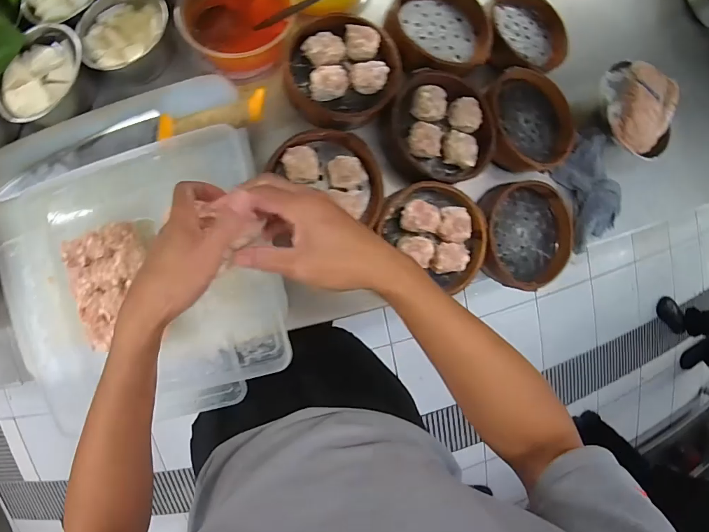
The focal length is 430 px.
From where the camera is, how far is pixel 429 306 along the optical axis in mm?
356

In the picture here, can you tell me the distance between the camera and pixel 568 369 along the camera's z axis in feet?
5.249

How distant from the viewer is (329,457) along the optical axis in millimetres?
375

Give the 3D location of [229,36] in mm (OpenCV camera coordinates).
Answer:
(-157, -305, 494)

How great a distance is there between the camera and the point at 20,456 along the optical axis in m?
1.189

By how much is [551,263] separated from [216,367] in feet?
1.572

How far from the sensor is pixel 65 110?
0.460 meters

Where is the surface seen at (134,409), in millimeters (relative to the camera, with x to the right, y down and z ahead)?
(-174, 117, 302)

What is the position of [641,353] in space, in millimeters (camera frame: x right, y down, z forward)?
(1356, 402, 1658)

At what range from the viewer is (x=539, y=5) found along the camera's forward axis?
1.784 feet

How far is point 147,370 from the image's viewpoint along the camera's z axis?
313 millimetres

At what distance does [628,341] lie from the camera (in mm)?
1638

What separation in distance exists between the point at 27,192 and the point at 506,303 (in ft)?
4.810

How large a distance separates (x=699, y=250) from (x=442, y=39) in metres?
2.012

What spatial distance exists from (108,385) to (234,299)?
0.734ft

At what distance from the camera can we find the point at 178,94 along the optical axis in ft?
1.608

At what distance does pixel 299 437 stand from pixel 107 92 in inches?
20.28
